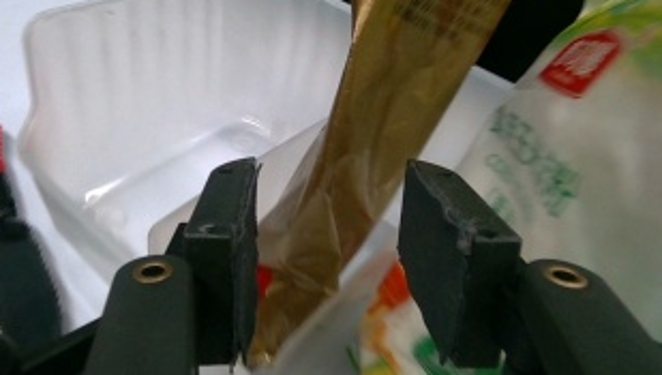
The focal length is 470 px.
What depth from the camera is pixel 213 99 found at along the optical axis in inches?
10.04

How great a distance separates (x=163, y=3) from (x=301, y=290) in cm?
14.9

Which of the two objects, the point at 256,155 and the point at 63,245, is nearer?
the point at 63,245

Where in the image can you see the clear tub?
(153, 97)

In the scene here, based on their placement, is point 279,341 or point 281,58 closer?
point 279,341

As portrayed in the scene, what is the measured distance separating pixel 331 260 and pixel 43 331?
116mm

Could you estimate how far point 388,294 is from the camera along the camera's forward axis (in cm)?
16.0

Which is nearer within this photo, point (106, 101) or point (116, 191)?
point (106, 101)

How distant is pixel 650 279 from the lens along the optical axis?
0.078 metres

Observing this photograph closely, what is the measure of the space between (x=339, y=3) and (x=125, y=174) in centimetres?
13.6

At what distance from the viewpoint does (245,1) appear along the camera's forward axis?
0.230 meters

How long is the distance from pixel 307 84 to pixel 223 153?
0.060m

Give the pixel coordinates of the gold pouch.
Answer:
(399, 65)

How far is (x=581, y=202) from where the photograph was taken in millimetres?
101

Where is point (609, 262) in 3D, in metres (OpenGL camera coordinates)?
(0.049, -0.013, -0.088)

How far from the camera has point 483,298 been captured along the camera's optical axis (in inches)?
2.94

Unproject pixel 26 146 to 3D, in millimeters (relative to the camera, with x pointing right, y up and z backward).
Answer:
(-116, 15, -166)

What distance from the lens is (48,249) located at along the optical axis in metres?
0.193

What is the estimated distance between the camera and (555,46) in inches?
6.29
